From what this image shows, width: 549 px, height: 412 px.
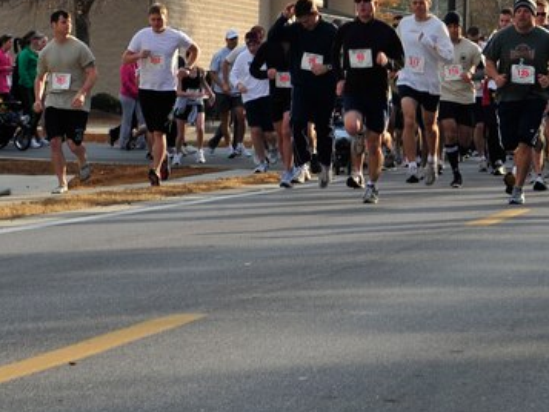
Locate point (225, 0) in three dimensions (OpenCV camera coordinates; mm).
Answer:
(-1389, -5797, 53716)

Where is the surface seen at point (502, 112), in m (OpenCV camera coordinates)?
(2.24, -0.92, 18.76)

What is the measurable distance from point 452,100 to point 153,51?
417 centimetres

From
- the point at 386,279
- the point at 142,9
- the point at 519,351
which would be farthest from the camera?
the point at 142,9

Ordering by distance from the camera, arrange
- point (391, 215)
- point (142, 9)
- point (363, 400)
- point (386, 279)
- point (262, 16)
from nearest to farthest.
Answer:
point (363, 400) → point (386, 279) → point (391, 215) → point (142, 9) → point (262, 16)

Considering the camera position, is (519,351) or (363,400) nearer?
(363,400)

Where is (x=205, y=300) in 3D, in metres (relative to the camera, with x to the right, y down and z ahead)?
(-0.36, 0.49, 9.84)

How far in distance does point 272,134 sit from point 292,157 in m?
7.04

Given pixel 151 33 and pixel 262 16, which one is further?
pixel 262 16

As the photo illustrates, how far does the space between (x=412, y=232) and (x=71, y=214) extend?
146 inches

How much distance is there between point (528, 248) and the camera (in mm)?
12943

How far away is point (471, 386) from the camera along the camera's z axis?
7.25 m

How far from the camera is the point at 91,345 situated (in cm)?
819

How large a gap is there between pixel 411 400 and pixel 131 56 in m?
14.3

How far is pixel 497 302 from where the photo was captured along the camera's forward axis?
32.3 feet

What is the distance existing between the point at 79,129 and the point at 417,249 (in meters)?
7.83

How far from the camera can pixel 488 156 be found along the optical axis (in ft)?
87.3

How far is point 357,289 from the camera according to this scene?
408 inches

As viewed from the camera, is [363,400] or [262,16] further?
[262,16]

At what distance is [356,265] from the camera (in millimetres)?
11709

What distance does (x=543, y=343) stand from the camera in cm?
842

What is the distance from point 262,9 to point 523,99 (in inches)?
1601

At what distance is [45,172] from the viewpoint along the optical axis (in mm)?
24291
